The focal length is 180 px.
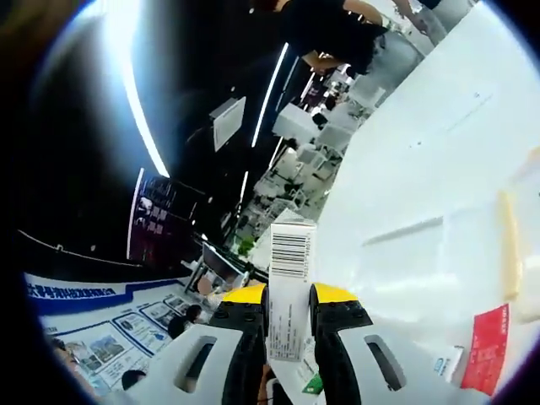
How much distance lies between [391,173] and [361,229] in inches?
4.83

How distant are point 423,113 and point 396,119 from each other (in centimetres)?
13.2

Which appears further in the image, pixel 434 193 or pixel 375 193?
pixel 375 193

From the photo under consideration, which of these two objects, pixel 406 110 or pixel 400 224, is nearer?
pixel 400 224

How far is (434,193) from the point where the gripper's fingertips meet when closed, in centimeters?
19.4

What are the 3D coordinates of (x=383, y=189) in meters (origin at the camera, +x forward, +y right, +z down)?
(0.295, 0.186, -0.029)

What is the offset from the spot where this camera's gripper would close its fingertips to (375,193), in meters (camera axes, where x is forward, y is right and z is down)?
(0.191, 0.169, -0.078)

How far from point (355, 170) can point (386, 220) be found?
29.5 centimetres

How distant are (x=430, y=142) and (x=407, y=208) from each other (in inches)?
5.05

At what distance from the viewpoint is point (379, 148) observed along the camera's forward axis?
405 mm

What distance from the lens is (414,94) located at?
0.313 m

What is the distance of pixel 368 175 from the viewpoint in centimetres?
39.0

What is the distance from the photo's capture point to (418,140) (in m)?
0.244

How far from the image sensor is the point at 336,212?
18.36 inches

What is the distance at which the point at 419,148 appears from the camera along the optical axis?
0.757 feet

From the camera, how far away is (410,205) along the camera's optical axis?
20.3 centimetres

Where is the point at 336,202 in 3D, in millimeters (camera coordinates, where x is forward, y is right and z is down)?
(507, 154, -7)

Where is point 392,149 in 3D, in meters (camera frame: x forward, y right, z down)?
(0.331, 0.244, -0.124)

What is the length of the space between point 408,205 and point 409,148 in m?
0.138

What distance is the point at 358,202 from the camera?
1.222ft

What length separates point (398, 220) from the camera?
213mm

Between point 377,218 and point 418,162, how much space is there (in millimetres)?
121
